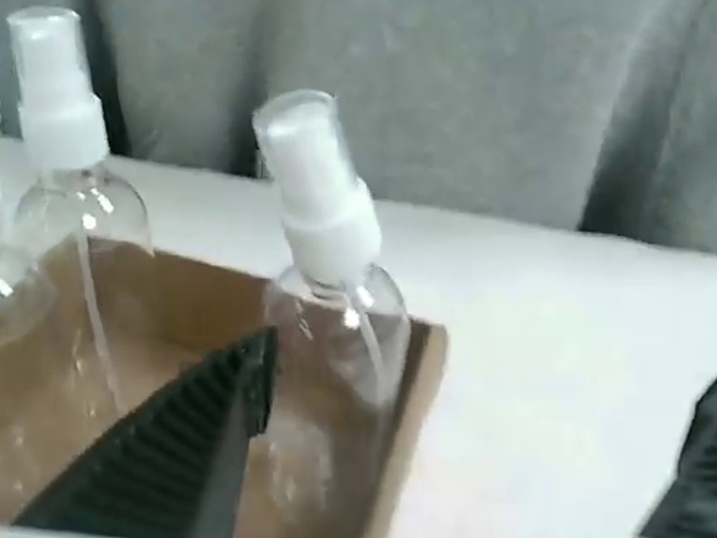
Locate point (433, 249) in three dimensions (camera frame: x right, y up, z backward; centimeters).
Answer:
(3.9, 1.0, -34.5)

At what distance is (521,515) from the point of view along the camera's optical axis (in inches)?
9.13

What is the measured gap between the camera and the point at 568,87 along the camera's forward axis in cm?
31.8

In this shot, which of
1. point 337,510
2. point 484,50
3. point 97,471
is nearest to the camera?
point 97,471

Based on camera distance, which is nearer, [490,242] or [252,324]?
[252,324]

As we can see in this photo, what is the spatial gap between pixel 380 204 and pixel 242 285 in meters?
0.146

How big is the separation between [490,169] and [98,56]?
0.241 metres

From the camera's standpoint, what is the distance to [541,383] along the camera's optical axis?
27.8 cm

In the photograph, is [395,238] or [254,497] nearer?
[254,497]

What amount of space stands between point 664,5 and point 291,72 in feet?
0.586

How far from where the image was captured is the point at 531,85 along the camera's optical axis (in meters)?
0.320

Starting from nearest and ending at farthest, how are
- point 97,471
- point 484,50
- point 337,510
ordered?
point 97,471 < point 337,510 < point 484,50

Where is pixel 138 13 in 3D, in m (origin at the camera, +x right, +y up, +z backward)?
(-0.122, 0.141, -0.360)

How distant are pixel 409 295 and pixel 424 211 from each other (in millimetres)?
71

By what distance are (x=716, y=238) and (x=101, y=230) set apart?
11.67 inches

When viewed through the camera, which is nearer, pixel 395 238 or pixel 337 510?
pixel 337 510

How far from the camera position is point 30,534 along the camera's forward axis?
74mm

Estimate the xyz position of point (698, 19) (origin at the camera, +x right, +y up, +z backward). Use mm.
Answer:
(153, 113, -302)

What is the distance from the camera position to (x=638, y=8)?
0.296m

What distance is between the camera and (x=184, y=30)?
1.170ft

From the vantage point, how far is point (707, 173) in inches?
13.17

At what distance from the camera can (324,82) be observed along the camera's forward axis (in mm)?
340

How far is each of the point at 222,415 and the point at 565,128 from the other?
0.895 feet
